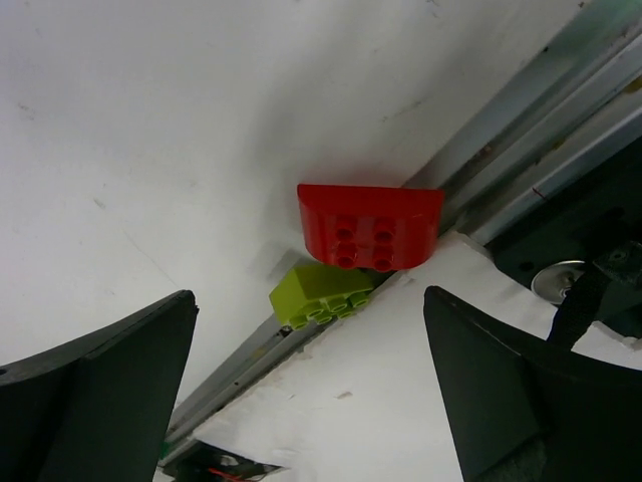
1. depth from camera for the surface at (578, 346)
[metres] Reply in plain English.
The surface at (578, 346) has a depth from the camera of 0.22 m.
2. I'd like the distance from the camera to the surface at (536, 76). [metres] Reply in plain English.
The scene depth at the surface at (536, 76) is 0.14 m.
3. Which object, the surface at (225, 292) or the surface at (441, 112), has more distance to the camera? Reply in plain English.
Of the surface at (225, 292) and the surface at (441, 112), the more remote from the camera is the surface at (225, 292).
4. How much farther off is the surface at (331, 411) than the surface at (287, 79) in metres? Reply in plain English.
Behind the surface at (287, 79), at a greater camera distance, sits the surface at (331, 411), by 0.18 m.
